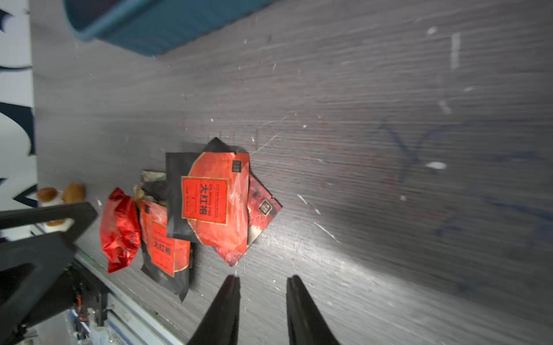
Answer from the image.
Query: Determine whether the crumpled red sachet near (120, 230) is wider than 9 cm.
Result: No
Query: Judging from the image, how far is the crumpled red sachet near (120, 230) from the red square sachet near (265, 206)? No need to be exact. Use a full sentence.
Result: The crumpled red sachet near (120, 230) and the red square sachet near (265, 206) are 18 cm apart.
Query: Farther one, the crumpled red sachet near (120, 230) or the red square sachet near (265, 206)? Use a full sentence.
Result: When the crumpled red sachet near (120, 230) and the red square sachet near (265, 206) are compared by camera distance, the farther is the crumpled red sachet.
